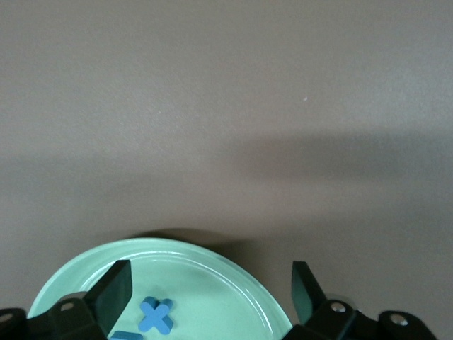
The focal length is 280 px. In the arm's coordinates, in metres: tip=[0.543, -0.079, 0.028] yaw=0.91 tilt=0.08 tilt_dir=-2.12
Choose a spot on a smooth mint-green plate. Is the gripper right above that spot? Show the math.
Smooth mint-green plate: at (221, 304)
Going straight down, the gripper lands at: (216, 261)
Gap right in the image ~ 0.001 m
Gap up in the image ~ -0.037 m
Image right, in the arm's axes = (cos(yaw), sin(yaw)) = (cos(0.91), sin(0.91)) = (0.614, 0.790)
Image up, in the arm's axes = (-sin(yaw), cos(yaw)) = (-0.790, 0.614)
Move = gap right * image right + gap up * image up = 0.001 * (0.614, 0.790) + (-0.037) * (-0.790, 0.614) = (0.030, -0.022) m
Goal = tip + move = (0.543, -0.079) + (0.030, -0.022) = (0.573, -0.101) m
Length of the move = sqrt(0.030**2 + (-0.022)**2) = 0.037 m
Lined up (within 0.02 m)? 0.037 >= 0.02, so no
